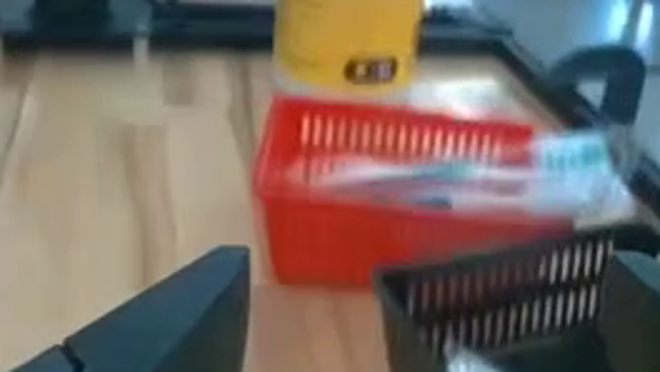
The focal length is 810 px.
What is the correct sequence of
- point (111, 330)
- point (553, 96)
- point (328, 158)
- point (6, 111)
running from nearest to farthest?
1. point (111, 330)
2. point (328, 158)
3. point (6, 111)
4. point (553, 96)

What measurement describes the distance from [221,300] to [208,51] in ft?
1.94

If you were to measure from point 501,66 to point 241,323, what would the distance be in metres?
0.63

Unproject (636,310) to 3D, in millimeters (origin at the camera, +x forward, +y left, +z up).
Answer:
(96, -37, -15)

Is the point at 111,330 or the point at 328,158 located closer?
the point at 111,330

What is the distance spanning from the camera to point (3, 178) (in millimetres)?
465

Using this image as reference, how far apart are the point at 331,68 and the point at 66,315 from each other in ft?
0.87

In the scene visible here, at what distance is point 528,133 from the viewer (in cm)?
46.3

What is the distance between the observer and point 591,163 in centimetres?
37.9

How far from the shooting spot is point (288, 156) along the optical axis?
46.2cm

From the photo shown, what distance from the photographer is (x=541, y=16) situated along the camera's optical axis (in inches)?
139.81

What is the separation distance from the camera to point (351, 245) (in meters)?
0.39

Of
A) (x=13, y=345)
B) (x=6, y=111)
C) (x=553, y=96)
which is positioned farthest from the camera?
(x=553, y=96)

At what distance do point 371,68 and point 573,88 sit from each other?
0.568 ft

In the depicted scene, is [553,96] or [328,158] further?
[553,96]

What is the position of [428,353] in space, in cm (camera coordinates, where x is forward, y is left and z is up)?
(29.5, -3.6, -6.0)

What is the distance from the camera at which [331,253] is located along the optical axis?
1.285 ft

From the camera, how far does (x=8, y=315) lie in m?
0.37

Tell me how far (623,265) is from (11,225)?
15.08 inches

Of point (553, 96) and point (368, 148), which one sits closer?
point (368, 148)

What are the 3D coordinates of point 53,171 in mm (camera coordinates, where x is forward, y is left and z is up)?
(478, 159, 9)

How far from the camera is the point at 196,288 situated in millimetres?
90

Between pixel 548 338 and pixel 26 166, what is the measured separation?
30.7cm
